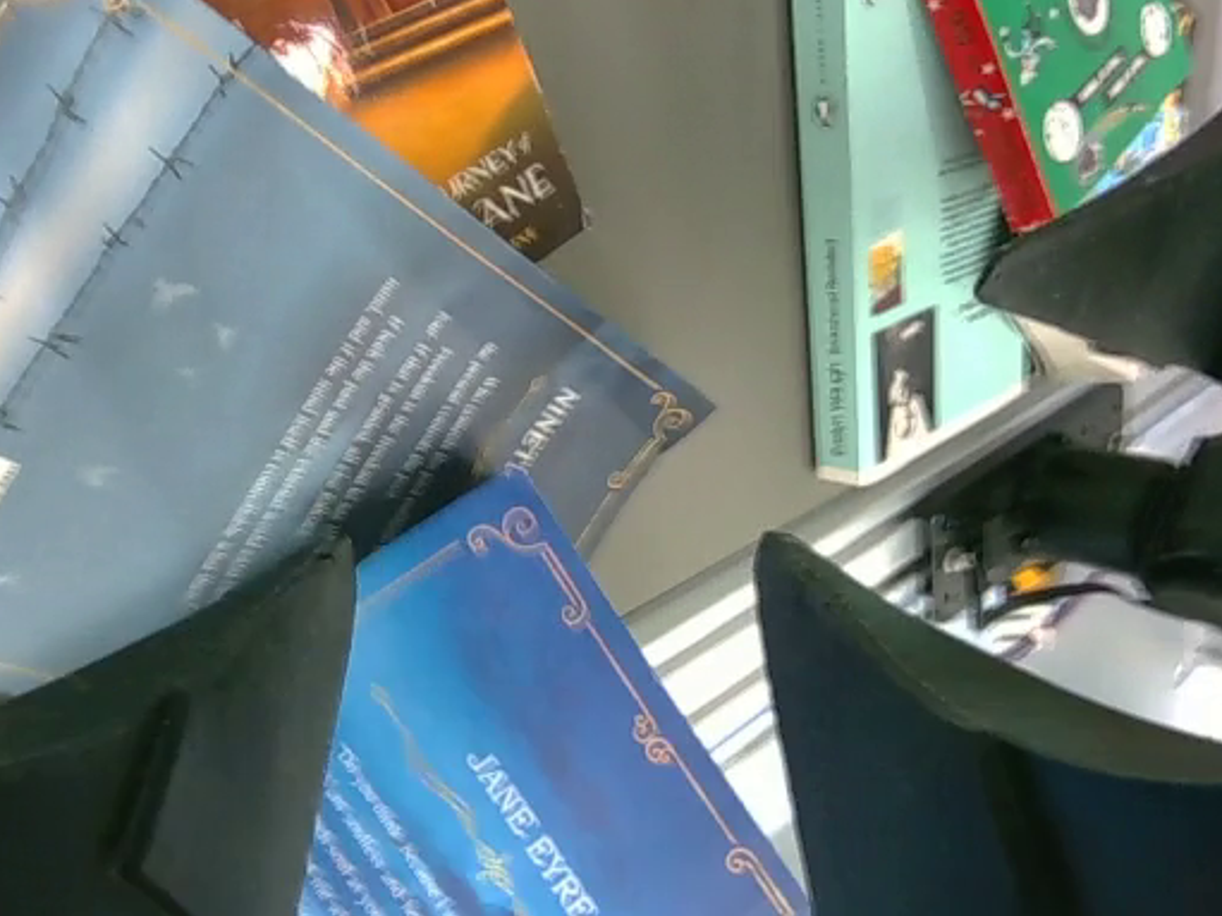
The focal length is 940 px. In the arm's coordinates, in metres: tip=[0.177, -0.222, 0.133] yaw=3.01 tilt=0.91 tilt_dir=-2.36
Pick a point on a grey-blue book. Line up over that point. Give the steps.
Grey-blue book: pixel (199, 391)
Going straight down, the gripper lands at: (315, 463)
Error right in the image ≈ -0.027 m
Error up in the image ≈ 0.020 m
Image right, in the arm's axes = (cos(yaw), sin(yaw)) = (cos(3.01), sin(3.01)) = (-0.991, 0.131)
Image up, in the arm's axes = (-sin(yaw), cos(yaw)) = (-0.131, -0.991)
Move = error right * image right + error up * image up = -0.027 * (-0.991, 0.131) + 0.020 * (-0.131, -0.991) = (0.024, -0.023) m
Goal = tip + move = (0.177, -0.222) + (0.024, -0.023) = (0.201, -0.245) m
Length of the move = sqrt(0.024^2 + (-0.023)^2) = 0.033 m
Already lined up (within 0.02 m)? 0.033 >= 0.02, so no
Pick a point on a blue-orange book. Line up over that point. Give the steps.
Blue-orange book: pixel (534, 821)
Going straight down, the gripper lands at: (315, 463)
Error right in the image ≈ 0.029 m
Error up in the image ≈ -0.081 m
Image right, in the arm's axes = (cos(yaw), sin(yaw)) = (cos(3.01), sin(3.01)) = (-0.991, 0.131)
Image up, in the arm's axes = (-sin(yaw), cos(yaw)) = (-0.131, -0.991)
Move = error right * image right + error up * image up = 0.029 * (-0.991, 0.131) + (-0.081) * (-0.131, -0.991) = (-0.018, 0.084) m
Goal = tip + move = (0.177, -0.222) + (-0.018, 0.084) = (0.159, -0.138) m
Length of the move = sqrt((-0.018)^2 + 0.084^2) = 0.086 m
Already lined up (within 0.02 m)? 0.086 >= 0.02, so no
